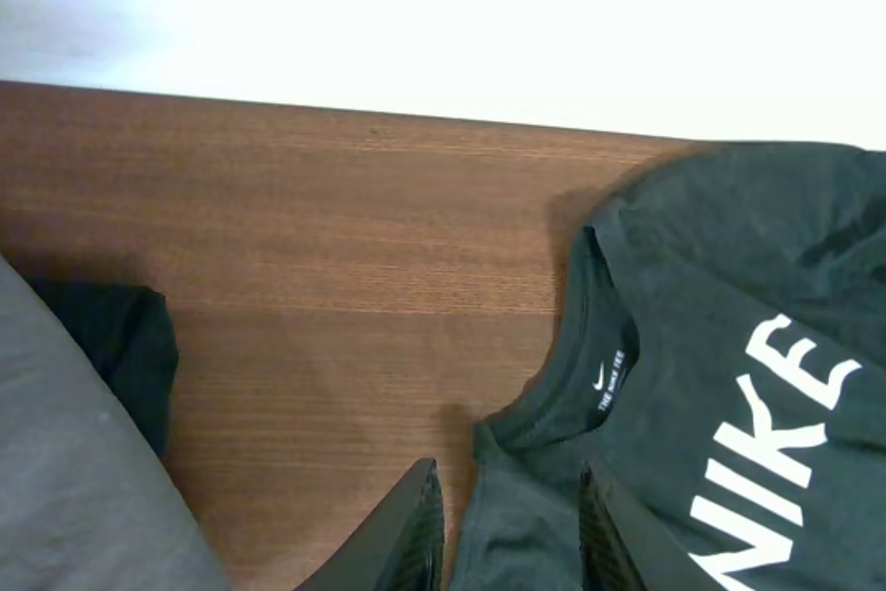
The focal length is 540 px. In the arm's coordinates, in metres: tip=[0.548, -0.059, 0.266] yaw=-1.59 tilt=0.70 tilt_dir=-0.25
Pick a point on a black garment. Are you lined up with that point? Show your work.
Black garment: pixel (114, 317)
Spot straight below the gripper: (435, 432)
Gap right in the image ≈ -0.180 m
Gap up in the image ≈ 0.062 m
Image right, in the arm's axes = (cos(yaw), sin(yaw)) = (cos(-1.59), sin(-1.59)) = (-0.019, -1.000)
Image up, in the arm's axes = (-sin(yaw), cos(yaw)) = (1.000, -0.019)
Move = gap right × image right + gap up × image up = -0.180 × (-0.019, -1.000) + 0.062 × (1.000, -0.019) = (0.065, 0.179) m
New position = tip + move = (0.548, -0.059) + (0.065, 0.179) = (0.613, 0.120) m
Length of the move = √(0.065² + 0.179²) = 0.190 m
Lined up (within 0.02 m)? 0.190 ≥ 0.02, so no
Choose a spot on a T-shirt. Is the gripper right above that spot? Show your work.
T-shirt: pixel (788, 378)
Spot straight below the gripper: (435, 432)
Gap right in the image ≈ 0.266 m
Gap up in the image ≈ 0.041 m
Image right, in the arm's axes = (cos(yaw), sin(yaw)) = (cos(-1.59), sin(-1.59)) = (-0.019, -1.000)
Image up, in the arm's axes = (-sin(yaw), cos(yaw)) = (1.000, -0.019)
Move = gap right × image right + gap up × image up = 0.266 × (-0.019, -1.000) + 0.041 × (1.000, -0.019) = (0.036, -0.267) m
New position = tip + move = (0.548, -0.059) + (0.036, -0.267) = (0.584, -0.326) m
Length of the move = √(0.036² + (-0.267)²) = 0.269 m
Lined up (within 0.02 m)? 0.269 ≥ 0.02, so no
